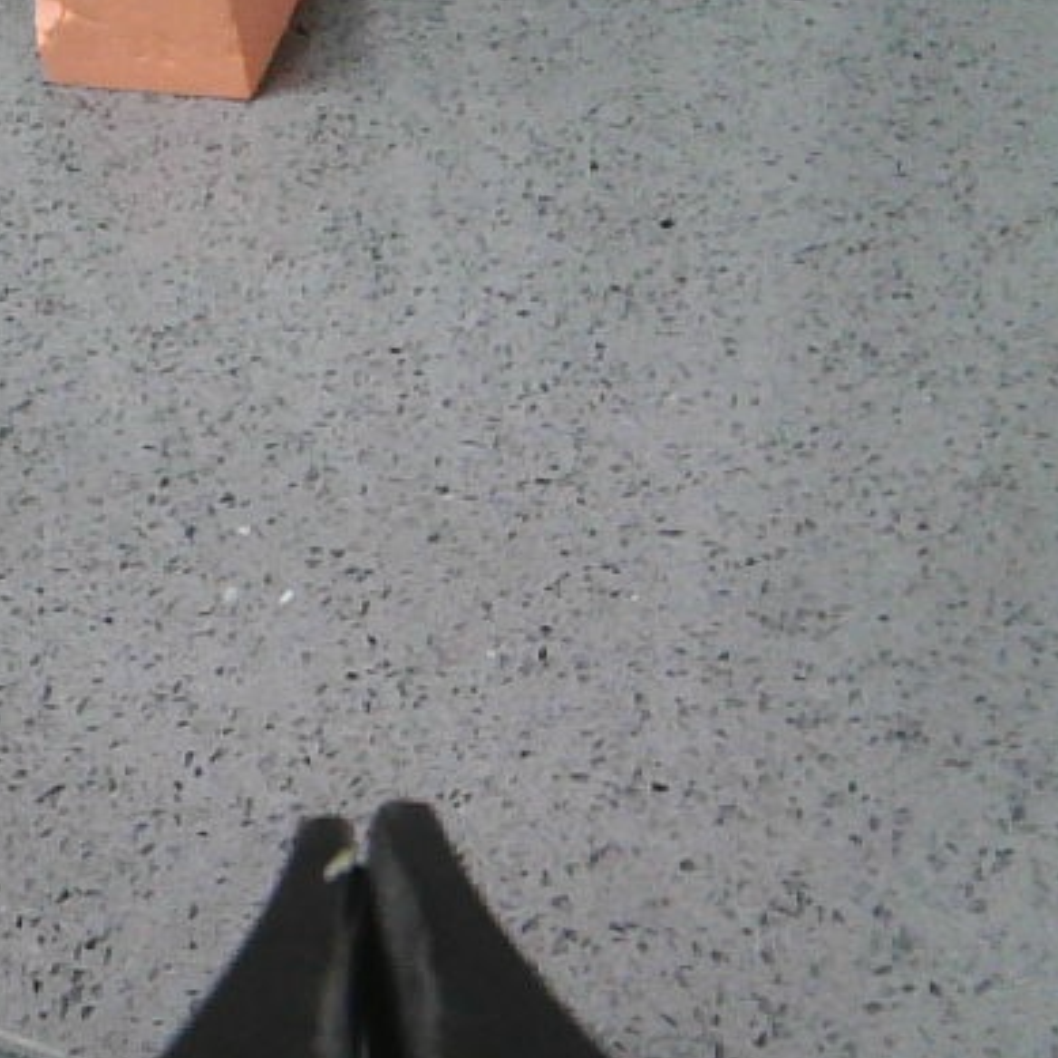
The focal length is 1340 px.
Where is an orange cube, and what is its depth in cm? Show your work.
Position in the image: (180, 9)
Endpoints: (36, 13), (289, 13)
Span in the image = 289 - 36 = 253 px
True span: about 6.8 cm
Depth = focal length * true span / span in the image = 1340 * 6.8 / 253 = 36.0 cm
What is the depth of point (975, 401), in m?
0.28
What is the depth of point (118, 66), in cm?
36.2
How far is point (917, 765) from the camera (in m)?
0.23
